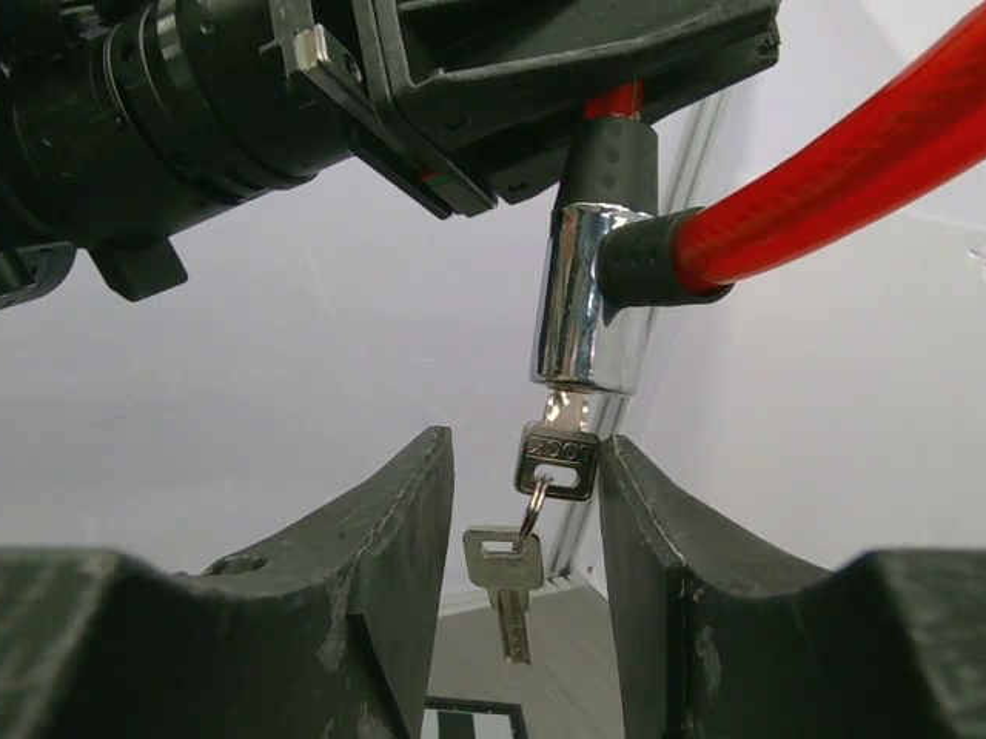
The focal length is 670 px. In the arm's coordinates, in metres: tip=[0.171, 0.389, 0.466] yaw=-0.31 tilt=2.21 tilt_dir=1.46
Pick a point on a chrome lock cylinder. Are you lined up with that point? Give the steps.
Chrome lock cylinder: pixel (580, 300)
Where the gripper would land if lowered straight down: (522, 446)
Gap right in the image ~ 0.003 m
Gap up in the image ~ -0.002 m
Image right, in the arm's axes = (cos(yaw), sin(yaw)) = (cos(-0.31), sin(-0.31)) = (0.952, -0.305)
Image up, in the arm's axes = (-sin(yaw), cos(yaw)) = (0.305, 0.952)
Move = gap right * image right + gap up * image up = 0.003 * (0.952, -0.305) + (-0.002) * (0.305, 0.952) = (0.002, -0.003) m
Target = tip + move = (0.171, 0.389) + (0.002, -0.003) = (0.173, 0.386) m
Distance to move = sqrt(0.002**2 + (-0.003)**2) = 0.004 m
Lined up (within 0.02 m)? 0.004 < 0.02, so yes
